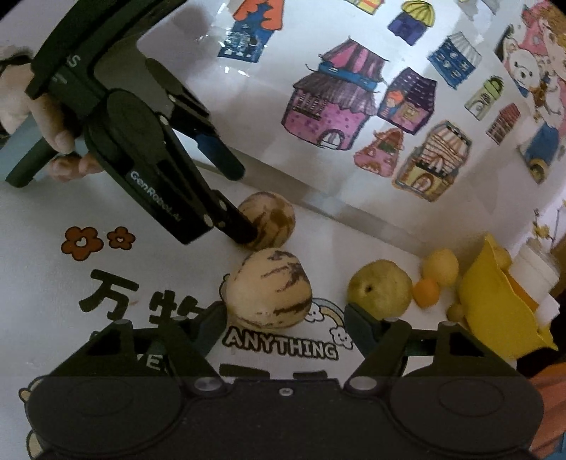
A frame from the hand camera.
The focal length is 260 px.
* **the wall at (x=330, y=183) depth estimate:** 26.9 centimeters
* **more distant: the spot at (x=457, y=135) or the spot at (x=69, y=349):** the spot at (x=457, y=135)
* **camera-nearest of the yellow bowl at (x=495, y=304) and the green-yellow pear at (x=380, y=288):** the green-yellow pear
